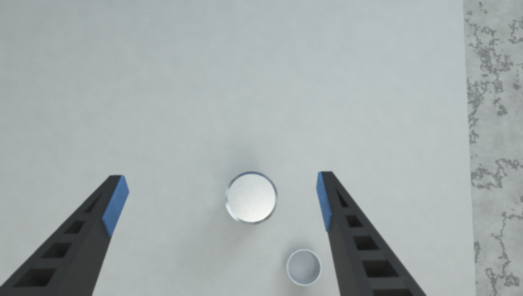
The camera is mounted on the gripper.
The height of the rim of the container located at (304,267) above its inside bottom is 28 mm.
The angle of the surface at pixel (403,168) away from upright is 90°.
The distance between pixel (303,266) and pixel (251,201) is 171 mm.
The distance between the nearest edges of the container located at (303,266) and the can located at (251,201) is 64 mm.
